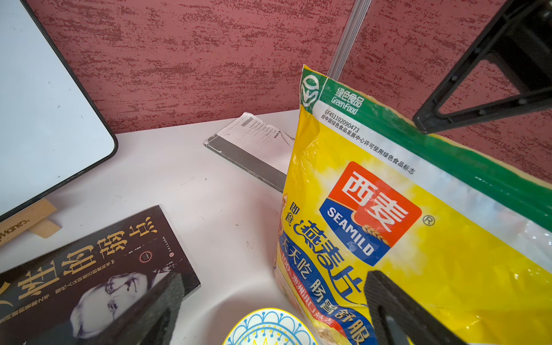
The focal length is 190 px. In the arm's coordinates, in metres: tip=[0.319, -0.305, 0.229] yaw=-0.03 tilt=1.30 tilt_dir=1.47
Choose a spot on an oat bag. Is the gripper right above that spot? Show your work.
Oat bag: at (418, 239)
Spot straight below the gripper: below the image
Offset right in the image ≈ 0.115 m
Offset up in the image ≈ 0.039 m
Image right, in the arm's axes = (cos(yaw), sin(yaw)) = (cos(-0.03), sin(-0.03)) = (1.000, -0.030)
Image up, in the arm's axes = (-sin(yaw), cos(yaw)) = (0.030, 1.000)
Move = offset right × image right + offset up × image up = 0.115 × (1.000, -0.030) + 0.039 × (0.030, 1.000) = (0.116, 0.036) m
Target = tip + move = (0.319, -0.305) + (0.116, 0.036) = (0.435, -0.269) m
Distance to move = √(0.116² + 0.036²) = 0.121 m
Lined up (within 0.02 m)? 0.121 ≥ 0.02, so no
